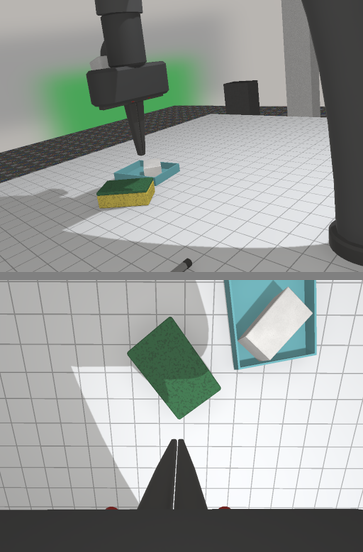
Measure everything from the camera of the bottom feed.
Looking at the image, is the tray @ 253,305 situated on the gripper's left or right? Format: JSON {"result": "right"}
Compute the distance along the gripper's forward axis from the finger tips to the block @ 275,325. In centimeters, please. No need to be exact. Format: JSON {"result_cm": 6}
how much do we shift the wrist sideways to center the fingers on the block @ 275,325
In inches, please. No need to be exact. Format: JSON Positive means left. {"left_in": -4}
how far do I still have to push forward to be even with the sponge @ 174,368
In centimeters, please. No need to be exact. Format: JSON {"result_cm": 7}
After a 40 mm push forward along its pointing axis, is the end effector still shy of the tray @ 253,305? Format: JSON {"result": true}
